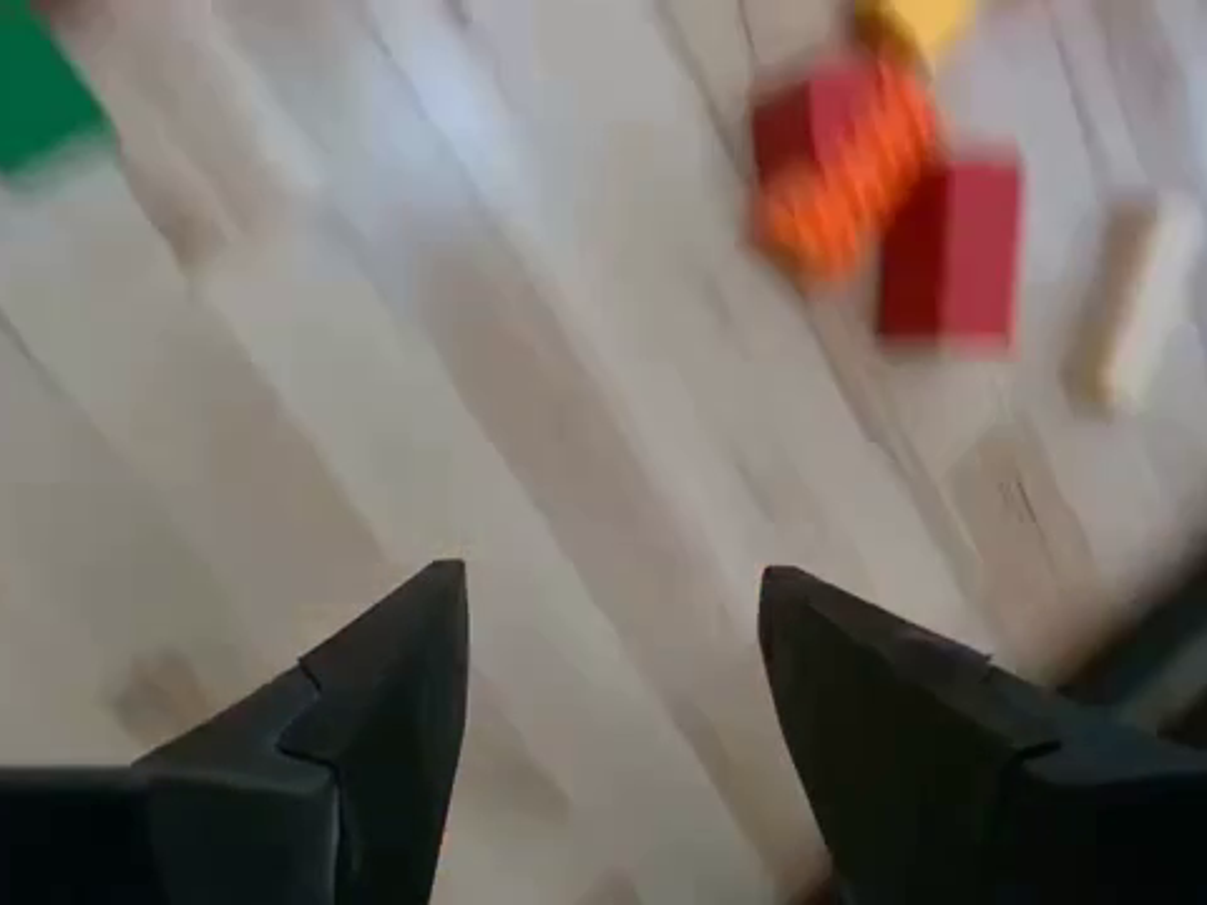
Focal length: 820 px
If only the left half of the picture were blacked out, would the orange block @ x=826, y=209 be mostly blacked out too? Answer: no
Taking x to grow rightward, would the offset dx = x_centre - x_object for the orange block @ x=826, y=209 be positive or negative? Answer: negative
